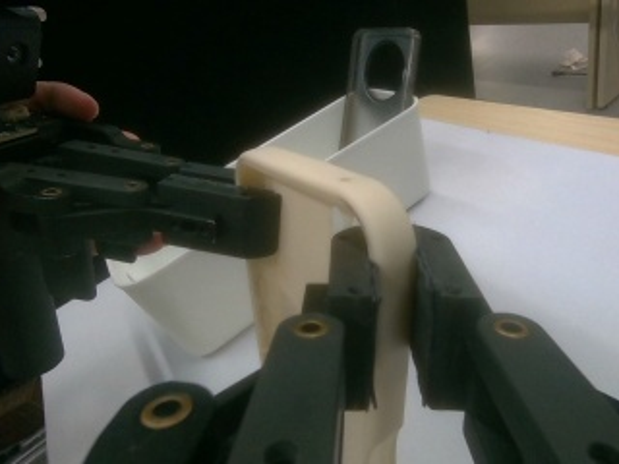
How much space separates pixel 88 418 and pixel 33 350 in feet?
0.58

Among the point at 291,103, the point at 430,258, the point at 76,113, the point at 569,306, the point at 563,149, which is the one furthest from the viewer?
the point at 291,103

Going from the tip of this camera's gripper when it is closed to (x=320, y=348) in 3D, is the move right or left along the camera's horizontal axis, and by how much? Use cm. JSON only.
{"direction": "left", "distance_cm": 1.7}

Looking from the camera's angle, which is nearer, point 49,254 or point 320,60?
point 49,254

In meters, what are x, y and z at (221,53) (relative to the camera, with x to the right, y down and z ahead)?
(-0.179, -0.368, 0.883)

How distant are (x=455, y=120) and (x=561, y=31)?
2393mm

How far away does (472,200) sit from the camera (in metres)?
0.37

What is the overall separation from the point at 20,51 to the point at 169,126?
73.6 cm

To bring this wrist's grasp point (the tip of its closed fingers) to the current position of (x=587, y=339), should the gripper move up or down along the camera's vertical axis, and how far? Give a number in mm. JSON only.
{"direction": "down", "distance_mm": 57}

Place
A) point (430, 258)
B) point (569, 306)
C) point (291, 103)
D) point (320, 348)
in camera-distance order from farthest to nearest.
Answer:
point (291, 103), point (569, 306), point (430, 258), point (320, 348)

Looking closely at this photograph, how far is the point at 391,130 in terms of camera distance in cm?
34.1

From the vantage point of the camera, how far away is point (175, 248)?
0.37 m

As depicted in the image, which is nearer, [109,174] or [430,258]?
[430,258]

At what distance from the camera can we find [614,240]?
28.1 centimetres

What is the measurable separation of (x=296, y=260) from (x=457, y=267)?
66 mm

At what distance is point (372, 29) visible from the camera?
0.38m

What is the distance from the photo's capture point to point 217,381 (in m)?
0.32

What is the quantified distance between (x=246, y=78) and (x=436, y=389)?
0.94 meters

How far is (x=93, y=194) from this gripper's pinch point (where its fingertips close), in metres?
0.10

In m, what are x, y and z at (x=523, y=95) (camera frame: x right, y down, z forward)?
(1.015, -0.649, 1.908)

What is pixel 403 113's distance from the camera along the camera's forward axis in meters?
0.34

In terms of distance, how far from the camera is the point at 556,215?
0.32 metres

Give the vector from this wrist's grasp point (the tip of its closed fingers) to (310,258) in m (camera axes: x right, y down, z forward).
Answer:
(-0.019, 0.001, 0.016)

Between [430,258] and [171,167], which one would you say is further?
[171,167]

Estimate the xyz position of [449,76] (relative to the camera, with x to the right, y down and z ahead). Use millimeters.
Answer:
(451, -500, 1312)

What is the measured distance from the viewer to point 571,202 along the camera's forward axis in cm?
32.5

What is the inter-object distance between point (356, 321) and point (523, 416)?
31 mm
